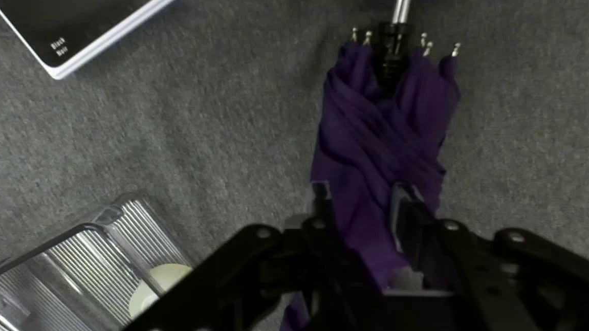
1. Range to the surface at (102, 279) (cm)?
27.9 centimetres or so.
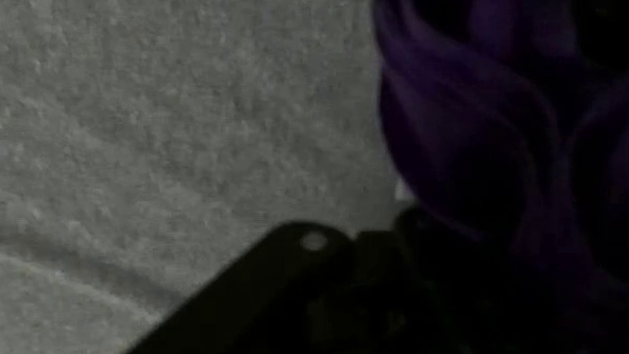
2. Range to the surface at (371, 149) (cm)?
32.0 centimetres or so.
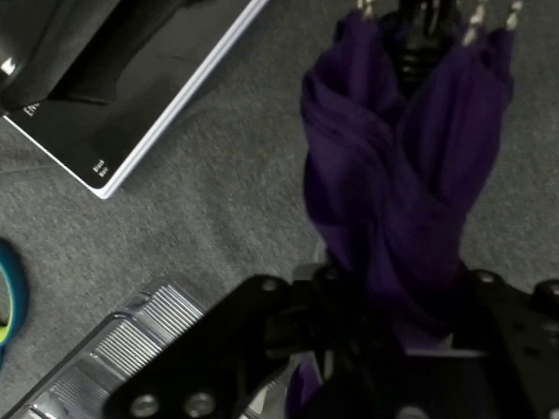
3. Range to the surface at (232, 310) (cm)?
10.8 centimetres or so.
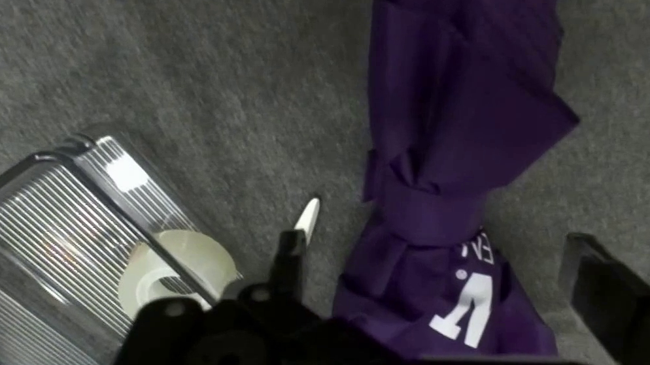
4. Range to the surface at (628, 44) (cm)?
20.8 centimetres or so.
